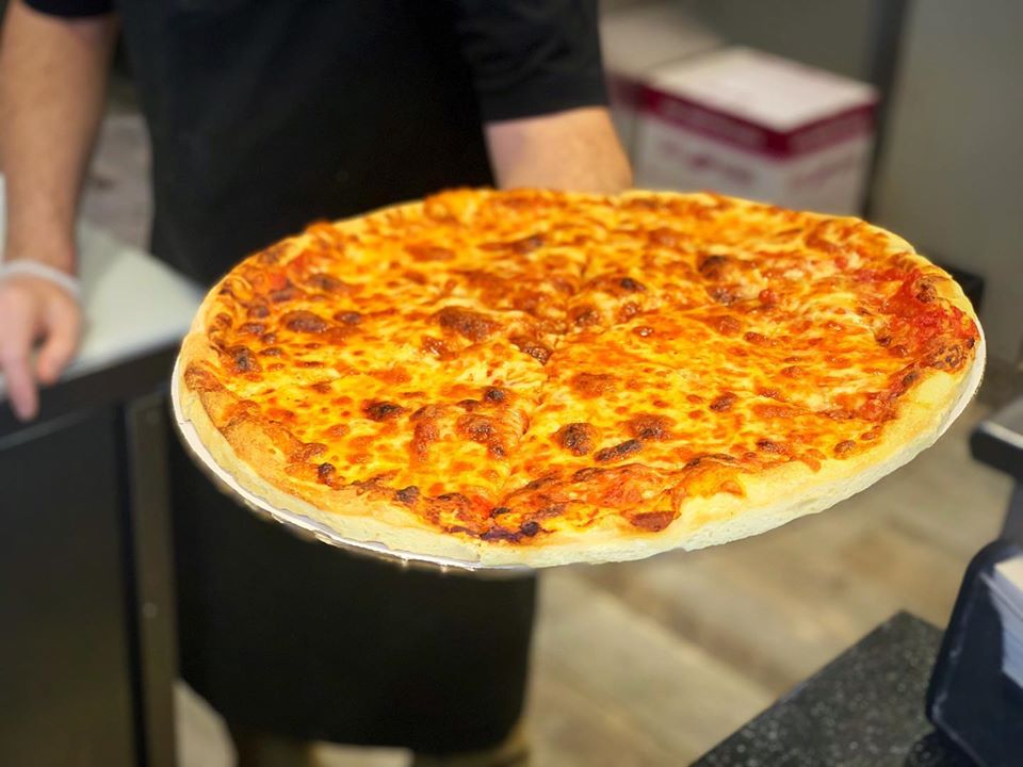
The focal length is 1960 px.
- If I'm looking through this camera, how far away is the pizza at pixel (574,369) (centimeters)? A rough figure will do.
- 105cm.
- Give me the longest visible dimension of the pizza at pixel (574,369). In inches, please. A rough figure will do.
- 17in.
